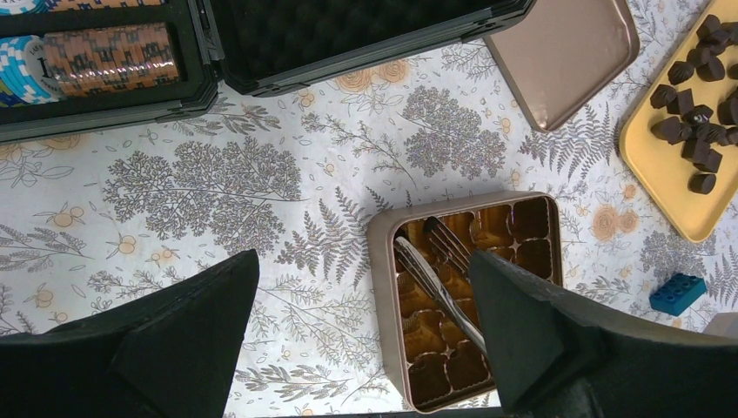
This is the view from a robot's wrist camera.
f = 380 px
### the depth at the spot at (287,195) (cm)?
Around 33.9 centimetres.

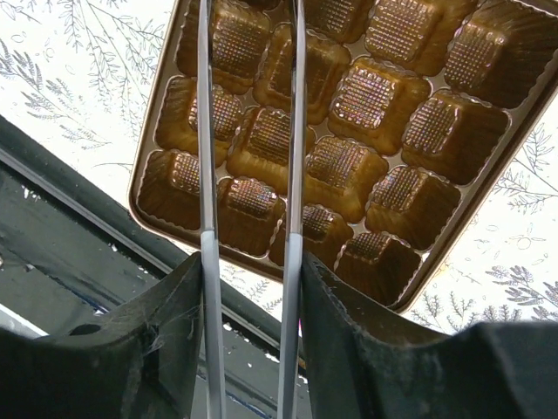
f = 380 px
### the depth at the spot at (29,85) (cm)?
Around 25.2 centimetres.

